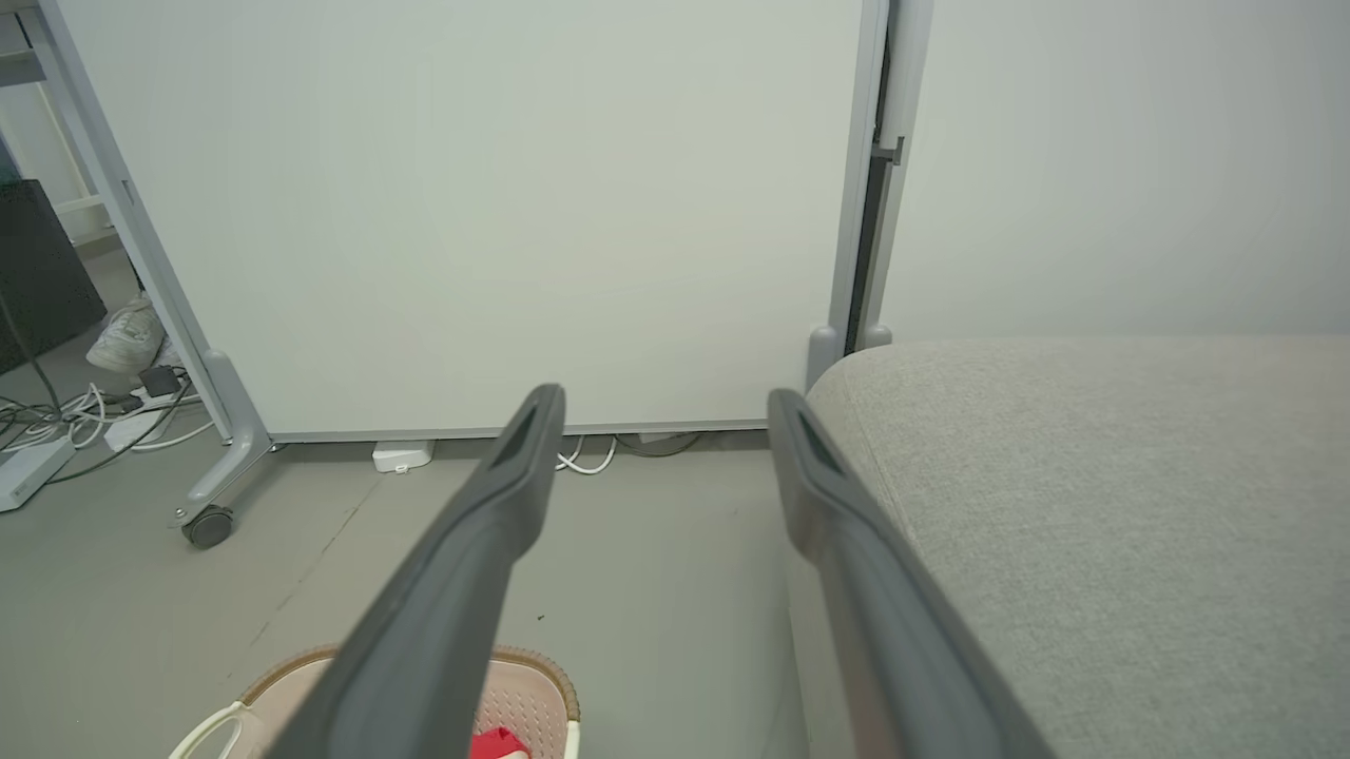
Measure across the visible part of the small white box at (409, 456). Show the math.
Physical size: about 9.6 cm
Opposite edges: (372, 456), (430, 456)
Size in pixels = 430 - 372 = 58 px
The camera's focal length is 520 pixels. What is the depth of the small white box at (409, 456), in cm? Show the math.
Depth = focal length * physical size / size in pixels = 520 * 9.6 / 58 = 86.1 cm
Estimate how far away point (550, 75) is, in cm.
59.5
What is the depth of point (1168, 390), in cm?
35.5
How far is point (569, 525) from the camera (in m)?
0.763
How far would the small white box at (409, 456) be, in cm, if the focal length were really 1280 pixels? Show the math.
Depth = focal length * physical size / size in pixels = 1280 * 9.6 / 58 = 211.9 cm
